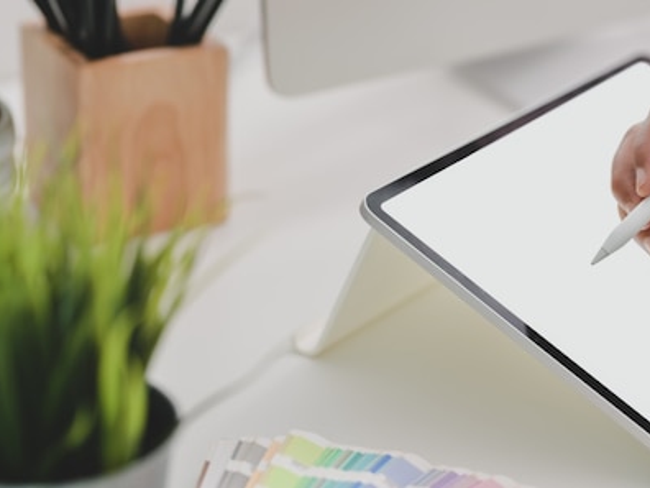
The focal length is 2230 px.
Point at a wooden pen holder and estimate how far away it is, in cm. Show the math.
Position in the image: (133, 119)
Edge pixels: (22, 48), (225, 178)
Span in pixels = √((225 − 22)² + (178 − 48)²) = 241 px
True span ≈ 12.6 cm
Distance from the camera = focal length × true span ÷ span in pixels = 2230 × 12.6 ÷ 241 = 116.6 cm
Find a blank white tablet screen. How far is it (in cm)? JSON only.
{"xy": [629, 299], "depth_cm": 111.0}
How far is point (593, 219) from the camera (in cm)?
112.5
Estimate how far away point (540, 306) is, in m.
1.063
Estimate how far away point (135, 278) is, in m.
0.832
